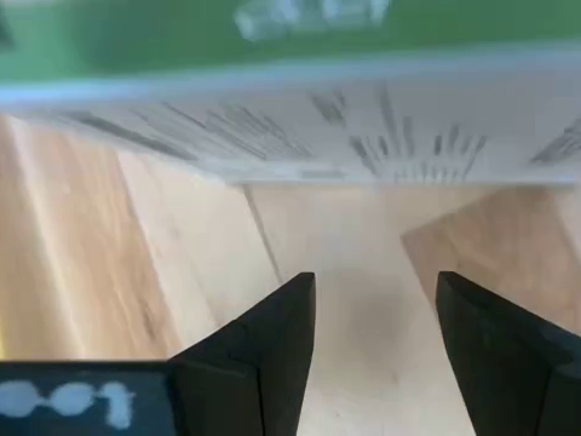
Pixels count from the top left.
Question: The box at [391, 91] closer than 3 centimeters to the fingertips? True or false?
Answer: False

